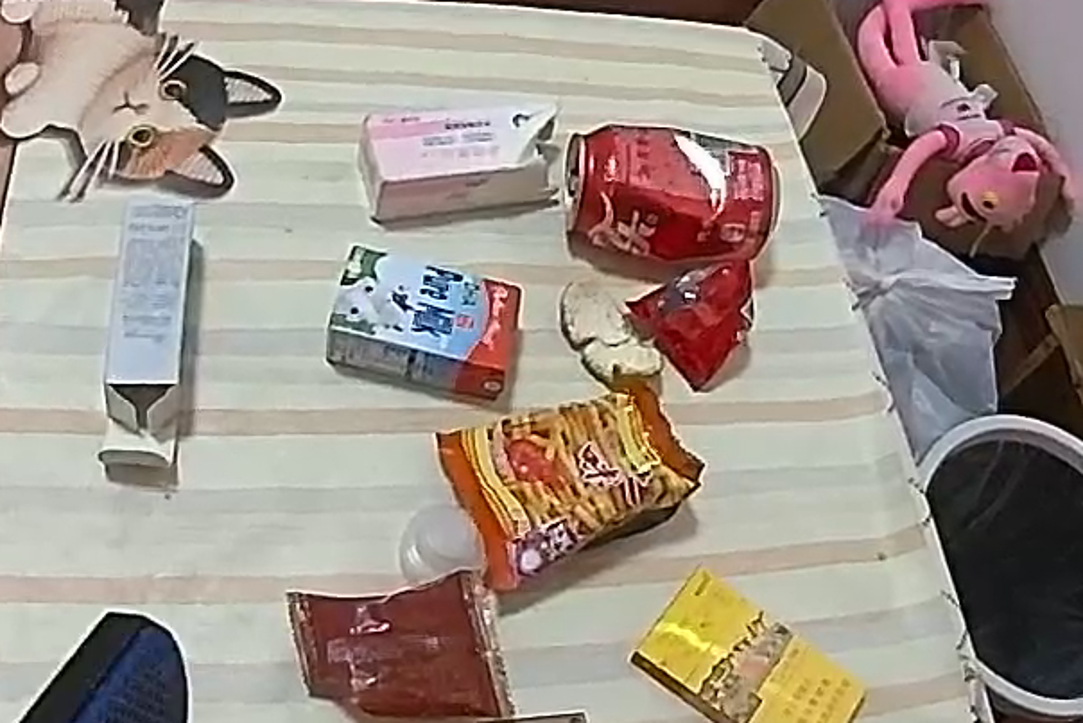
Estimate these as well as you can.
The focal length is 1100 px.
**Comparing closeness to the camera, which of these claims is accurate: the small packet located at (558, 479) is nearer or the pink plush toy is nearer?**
the small packet is nearer

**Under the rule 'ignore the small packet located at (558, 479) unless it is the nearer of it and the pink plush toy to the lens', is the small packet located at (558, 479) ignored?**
no

